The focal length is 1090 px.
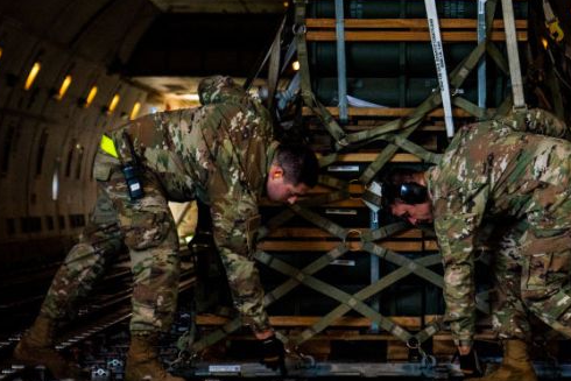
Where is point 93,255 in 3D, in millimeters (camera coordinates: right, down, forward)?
(-1283, 436, 7435)

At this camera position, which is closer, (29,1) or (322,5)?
(322,5)

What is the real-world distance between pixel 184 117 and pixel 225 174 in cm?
51

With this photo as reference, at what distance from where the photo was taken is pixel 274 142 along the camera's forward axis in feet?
22.3

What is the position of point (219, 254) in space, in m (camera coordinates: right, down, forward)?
(-0.43, 0.42, 7.17)

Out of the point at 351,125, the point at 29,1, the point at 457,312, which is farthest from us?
the point at 29,1

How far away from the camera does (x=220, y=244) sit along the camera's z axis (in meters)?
6.57

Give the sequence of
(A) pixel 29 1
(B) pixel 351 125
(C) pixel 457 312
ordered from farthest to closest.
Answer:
(A) pixel 29 1
(B) pixel 351 125
(C) pixel 457 312

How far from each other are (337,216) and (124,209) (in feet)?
4.82

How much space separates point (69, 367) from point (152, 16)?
51.6 ft

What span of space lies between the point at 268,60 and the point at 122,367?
2.75 m

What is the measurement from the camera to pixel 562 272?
641cm

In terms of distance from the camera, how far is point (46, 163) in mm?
20639

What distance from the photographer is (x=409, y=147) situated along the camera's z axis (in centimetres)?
736

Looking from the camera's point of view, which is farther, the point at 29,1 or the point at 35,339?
the point at 29,1

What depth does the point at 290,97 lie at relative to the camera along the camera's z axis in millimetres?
8062

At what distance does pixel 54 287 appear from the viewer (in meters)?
7.42

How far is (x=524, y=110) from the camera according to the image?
274 inches

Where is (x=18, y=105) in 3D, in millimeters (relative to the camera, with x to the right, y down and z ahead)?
(-4397, -1404, 18247)

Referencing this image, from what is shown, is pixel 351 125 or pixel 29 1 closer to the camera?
pixel 351 125

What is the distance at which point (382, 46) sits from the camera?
25.5ft

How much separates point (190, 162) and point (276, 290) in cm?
111

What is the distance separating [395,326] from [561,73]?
2.90 meters
